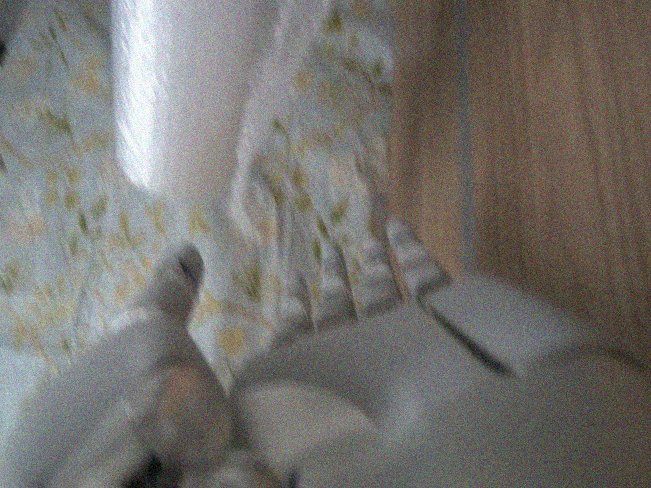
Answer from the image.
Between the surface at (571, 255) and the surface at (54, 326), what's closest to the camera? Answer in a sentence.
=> Between the surface at (571, 255) and the surface at (54, 326), the lens is nearest to the surface at (571, 255).
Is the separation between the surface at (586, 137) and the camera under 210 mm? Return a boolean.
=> true
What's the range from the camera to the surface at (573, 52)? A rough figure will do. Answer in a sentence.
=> As far as I can tell, the surface at (573, 52) is 170 mm from the camera.
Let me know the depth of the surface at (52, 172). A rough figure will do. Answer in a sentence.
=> The depth of the surface at (52, 172) is 524 mm.
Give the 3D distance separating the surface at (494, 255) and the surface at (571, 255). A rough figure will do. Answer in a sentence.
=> Going straight from the surface at (494, 255) to the surface at (571, 255) covers 62 mm.
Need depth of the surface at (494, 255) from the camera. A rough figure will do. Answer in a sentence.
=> The camera sees the surface at (494, 255) at a depth of 221 mm.
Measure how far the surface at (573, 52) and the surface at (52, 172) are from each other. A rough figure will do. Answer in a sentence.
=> The straight-line distance between the surface at (573, 52) and the surface at (52, 172) is 743 mm.
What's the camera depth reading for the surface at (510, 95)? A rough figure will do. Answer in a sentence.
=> The depth of the surface at (510, 95) is 219 mm.
